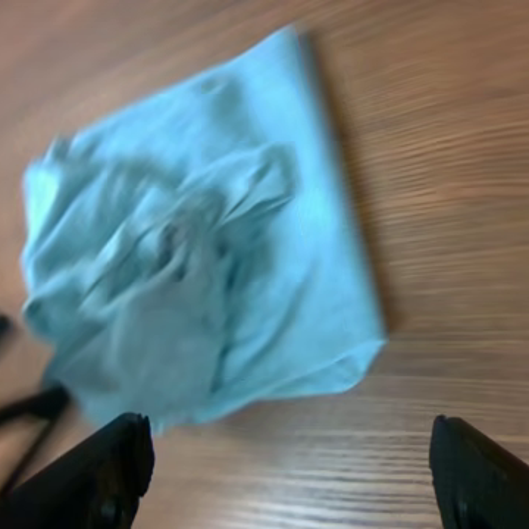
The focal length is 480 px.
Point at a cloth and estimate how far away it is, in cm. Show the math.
Position in the image: (202, 309)
Edges: (28, 285), (348, 201)
Span in pixels = √((348 - 28)² + (285 - 201)²) = 331 px
Real span ≈ 20.3 cm
Distance from the camera = focal length · real span / span in pixels = 480 · 20.3 / 331 = 29.4 cm
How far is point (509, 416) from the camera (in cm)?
24.0
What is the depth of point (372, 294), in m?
0.266
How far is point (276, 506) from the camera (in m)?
0.312
